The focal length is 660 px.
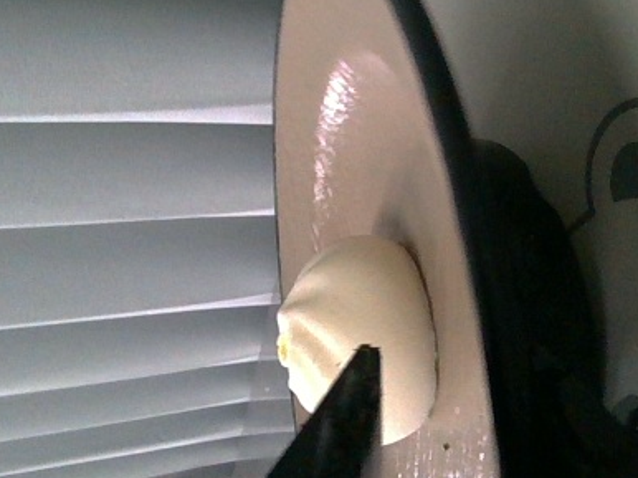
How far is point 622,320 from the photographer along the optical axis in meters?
0.136

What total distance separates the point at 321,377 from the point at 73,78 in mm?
294

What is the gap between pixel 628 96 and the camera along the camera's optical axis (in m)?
0.129

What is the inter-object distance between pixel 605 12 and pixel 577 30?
0.036ft

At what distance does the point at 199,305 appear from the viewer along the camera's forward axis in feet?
2.077

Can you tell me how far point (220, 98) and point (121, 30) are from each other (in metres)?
0.066

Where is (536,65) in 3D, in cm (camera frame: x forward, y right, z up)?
(16.3, 5.6, 4.5)

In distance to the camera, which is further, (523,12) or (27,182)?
(27,182)

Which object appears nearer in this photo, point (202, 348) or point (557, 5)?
point (557, 5)

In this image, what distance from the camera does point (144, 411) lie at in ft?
2.751

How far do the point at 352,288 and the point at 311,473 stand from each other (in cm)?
9.4

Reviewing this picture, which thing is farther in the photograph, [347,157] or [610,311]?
[347,157]

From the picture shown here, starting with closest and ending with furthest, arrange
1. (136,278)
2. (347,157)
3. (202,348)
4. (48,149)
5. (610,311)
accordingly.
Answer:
(610,311) → (347,157) → (48,149) → (136,278) → (202,348)

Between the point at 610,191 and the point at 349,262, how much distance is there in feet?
0.215

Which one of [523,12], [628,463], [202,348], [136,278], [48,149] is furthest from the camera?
[202,348]

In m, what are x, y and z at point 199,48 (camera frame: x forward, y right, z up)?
(0.393, -0.070, 0.113)

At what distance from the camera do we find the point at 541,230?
0.160 m

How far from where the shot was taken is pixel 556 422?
0.078 meters

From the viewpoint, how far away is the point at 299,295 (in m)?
0.173

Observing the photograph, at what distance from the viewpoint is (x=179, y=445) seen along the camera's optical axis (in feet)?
3.193

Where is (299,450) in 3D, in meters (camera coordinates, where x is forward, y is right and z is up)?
(0.075, -0.002, -0.024)

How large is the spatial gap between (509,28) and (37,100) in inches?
11.84

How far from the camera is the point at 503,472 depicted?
7.9 centimetres
